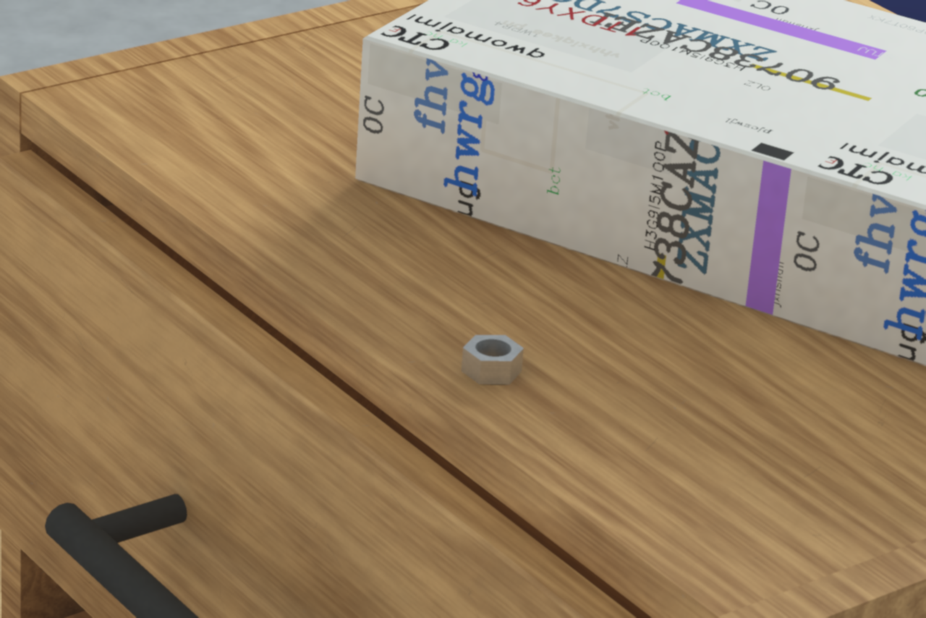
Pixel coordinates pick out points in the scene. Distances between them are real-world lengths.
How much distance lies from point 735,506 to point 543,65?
0.516ft

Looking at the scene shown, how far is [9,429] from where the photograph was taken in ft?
2.993

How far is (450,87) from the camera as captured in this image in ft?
2.683

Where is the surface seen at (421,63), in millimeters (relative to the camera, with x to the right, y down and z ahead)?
(-11, -65, 820)

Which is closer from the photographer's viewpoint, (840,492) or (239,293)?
(840,492)

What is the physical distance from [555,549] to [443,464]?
5.8 cm

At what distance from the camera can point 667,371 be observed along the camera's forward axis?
0.764 meters

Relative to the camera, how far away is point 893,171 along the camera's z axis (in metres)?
0.774

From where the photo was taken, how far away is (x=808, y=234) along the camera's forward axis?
30.62 inches

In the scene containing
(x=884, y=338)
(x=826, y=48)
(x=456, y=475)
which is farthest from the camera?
(x=456, y=475)

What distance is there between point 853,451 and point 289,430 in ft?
0.465

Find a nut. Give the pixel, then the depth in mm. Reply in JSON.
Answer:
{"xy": [492, 360], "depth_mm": 750}

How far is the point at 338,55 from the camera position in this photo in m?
0.920

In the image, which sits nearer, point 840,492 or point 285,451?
point 840,492

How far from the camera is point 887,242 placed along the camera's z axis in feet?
2.515

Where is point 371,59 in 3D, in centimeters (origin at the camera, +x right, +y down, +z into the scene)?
(-2.4, -6.6, 82.8)

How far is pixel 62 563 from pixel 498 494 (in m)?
0.217

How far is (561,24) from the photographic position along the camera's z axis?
84.2 cm
